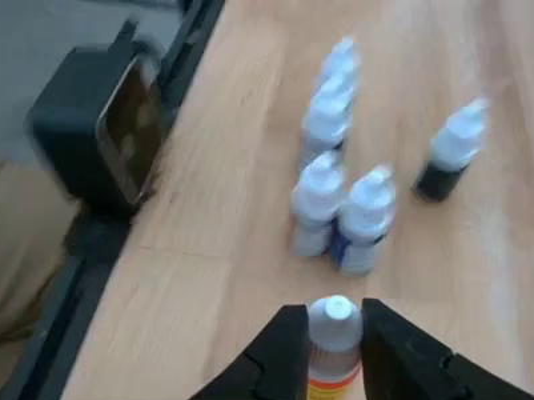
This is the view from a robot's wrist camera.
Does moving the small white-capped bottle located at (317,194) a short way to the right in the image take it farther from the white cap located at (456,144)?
no

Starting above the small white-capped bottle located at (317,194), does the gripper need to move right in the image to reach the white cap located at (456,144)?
yes

